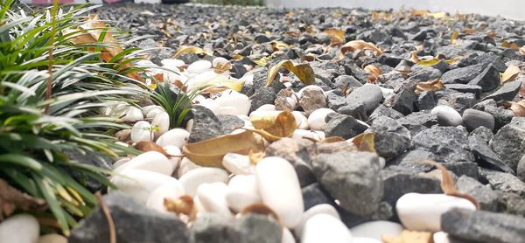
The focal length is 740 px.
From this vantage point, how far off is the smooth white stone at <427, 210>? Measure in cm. 43.5cm
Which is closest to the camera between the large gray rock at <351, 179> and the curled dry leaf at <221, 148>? the large gray rock
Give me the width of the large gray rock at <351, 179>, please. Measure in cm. 4.6cm
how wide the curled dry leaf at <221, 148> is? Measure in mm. 21mm
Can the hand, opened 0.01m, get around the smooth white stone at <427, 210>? no
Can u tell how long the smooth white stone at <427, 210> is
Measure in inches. 1.8in
